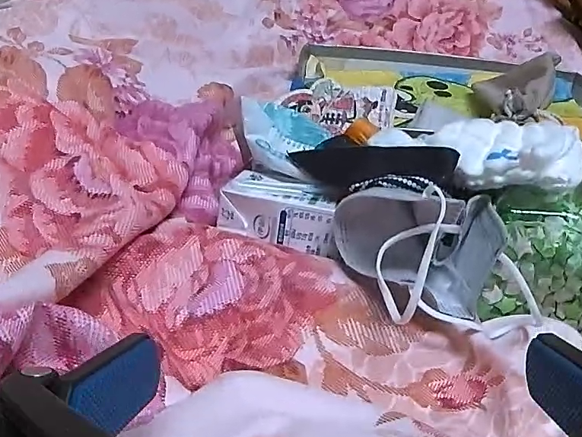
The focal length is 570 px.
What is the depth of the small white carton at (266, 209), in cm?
32.6
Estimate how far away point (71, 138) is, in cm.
28.4
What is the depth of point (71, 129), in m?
0.286
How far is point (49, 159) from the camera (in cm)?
27.0
